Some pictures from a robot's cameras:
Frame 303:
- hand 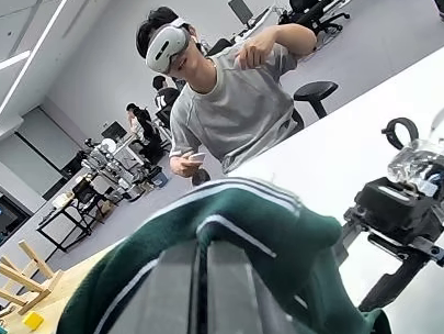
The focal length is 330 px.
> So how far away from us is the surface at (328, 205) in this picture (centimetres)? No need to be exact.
51
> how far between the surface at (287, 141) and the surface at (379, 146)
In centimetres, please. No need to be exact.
26
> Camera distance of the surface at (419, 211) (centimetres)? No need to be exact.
25
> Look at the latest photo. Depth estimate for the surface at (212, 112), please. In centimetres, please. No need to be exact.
127
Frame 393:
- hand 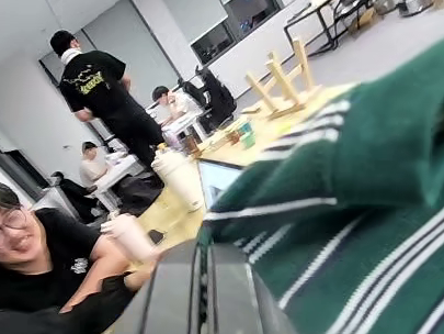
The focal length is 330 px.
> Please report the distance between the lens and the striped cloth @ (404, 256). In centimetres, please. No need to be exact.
11
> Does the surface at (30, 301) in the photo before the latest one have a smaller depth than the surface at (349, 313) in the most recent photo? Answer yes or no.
No
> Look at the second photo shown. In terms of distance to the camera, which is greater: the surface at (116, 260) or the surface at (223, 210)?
surface at (116, 260)
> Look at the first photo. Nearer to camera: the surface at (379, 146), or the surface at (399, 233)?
surface at (399, 233)
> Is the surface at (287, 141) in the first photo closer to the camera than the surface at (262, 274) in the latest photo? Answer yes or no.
No
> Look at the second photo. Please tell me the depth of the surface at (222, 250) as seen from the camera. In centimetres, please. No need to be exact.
8
